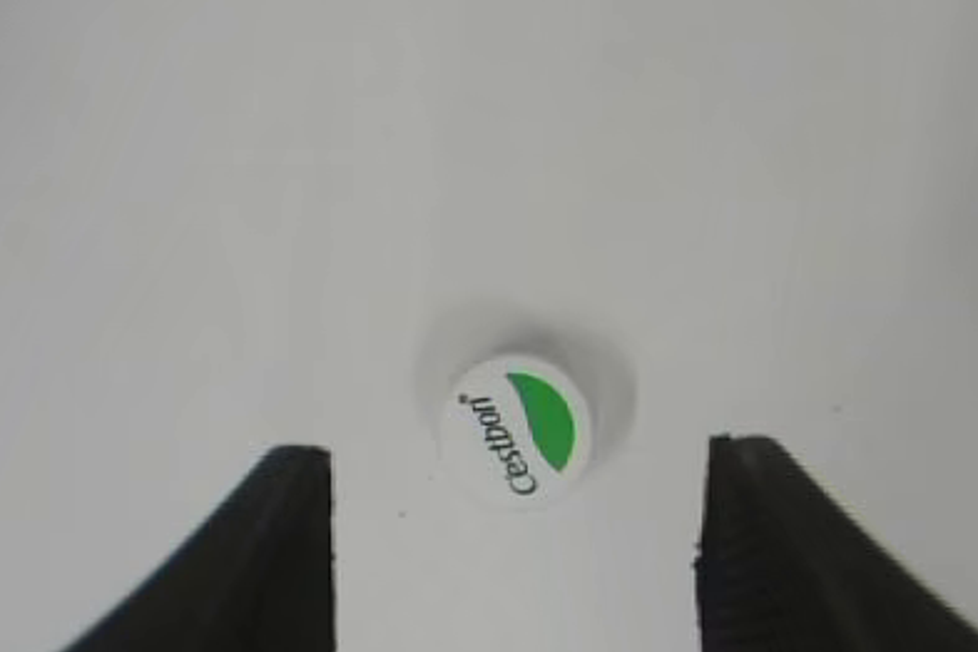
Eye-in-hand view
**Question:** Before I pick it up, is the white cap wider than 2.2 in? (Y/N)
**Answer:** N

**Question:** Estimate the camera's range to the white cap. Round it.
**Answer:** About 9 in

